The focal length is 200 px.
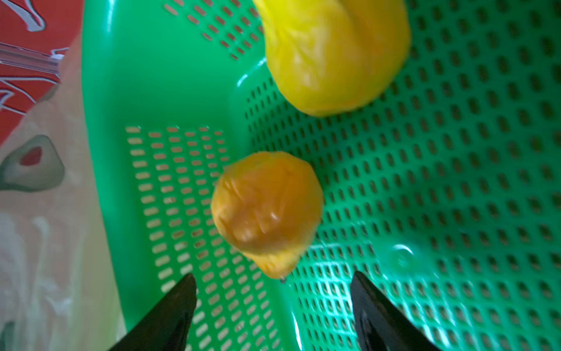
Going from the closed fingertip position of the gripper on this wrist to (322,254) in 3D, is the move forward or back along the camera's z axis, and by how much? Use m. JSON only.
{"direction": "forward", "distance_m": 0.051}

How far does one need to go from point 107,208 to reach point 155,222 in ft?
0.088

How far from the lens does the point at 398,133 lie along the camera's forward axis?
0.112 meters

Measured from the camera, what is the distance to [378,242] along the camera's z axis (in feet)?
0.405

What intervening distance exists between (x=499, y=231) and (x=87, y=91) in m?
0.237

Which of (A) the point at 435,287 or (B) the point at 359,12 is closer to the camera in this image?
(B) the point at 359,12

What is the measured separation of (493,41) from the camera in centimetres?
8.9

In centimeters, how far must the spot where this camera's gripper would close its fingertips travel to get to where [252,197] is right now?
4.0

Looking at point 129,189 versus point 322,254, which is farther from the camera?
point 322,254

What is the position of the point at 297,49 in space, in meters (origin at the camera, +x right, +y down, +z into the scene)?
(0.010, -0.049, 0.085)

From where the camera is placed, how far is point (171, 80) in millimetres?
143

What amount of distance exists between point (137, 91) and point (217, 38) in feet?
0.211

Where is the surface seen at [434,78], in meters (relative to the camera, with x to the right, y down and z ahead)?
(0.082, -0.044, 0.101)

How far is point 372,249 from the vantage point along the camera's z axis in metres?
0.126

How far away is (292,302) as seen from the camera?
165 mm

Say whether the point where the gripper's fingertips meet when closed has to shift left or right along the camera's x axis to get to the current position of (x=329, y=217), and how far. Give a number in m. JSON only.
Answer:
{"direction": "right", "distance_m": 0.039}

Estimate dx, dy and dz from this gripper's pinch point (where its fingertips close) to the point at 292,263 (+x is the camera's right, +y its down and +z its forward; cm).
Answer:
(1.1, 0.3, 2.6)

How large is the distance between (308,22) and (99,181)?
14.0 centimetres

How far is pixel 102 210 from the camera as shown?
117 mm

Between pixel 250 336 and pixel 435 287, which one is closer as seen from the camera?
pixel 435 287

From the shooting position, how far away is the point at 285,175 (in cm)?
10.3

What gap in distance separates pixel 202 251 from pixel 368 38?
0.147 metres

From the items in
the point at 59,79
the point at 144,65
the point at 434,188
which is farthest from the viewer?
the point at 59,79

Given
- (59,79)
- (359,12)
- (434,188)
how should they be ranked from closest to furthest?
(359,12), (434,188), (59,79)

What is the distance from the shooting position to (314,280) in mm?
151

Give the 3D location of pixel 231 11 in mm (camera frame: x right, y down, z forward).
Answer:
(-27, -94, 124)

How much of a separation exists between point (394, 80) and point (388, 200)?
2.53 inches
